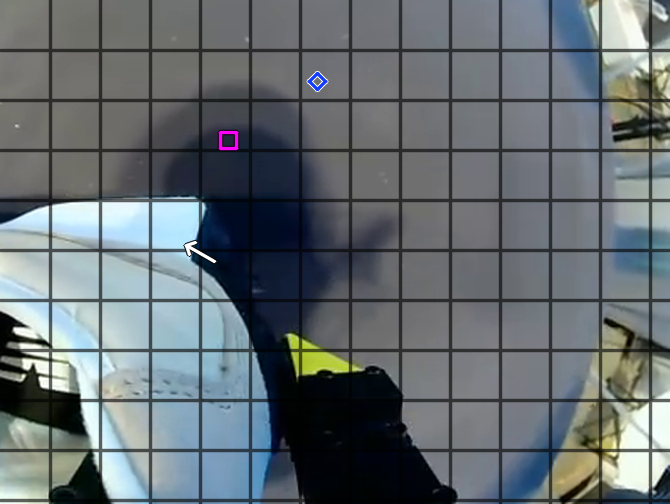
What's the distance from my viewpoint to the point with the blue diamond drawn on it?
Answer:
16.2 cm.
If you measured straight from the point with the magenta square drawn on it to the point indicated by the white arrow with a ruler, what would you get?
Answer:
7.5 cm.
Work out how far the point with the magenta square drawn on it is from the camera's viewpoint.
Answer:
15.4 cm.
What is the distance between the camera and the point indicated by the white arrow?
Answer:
9.9 cm.
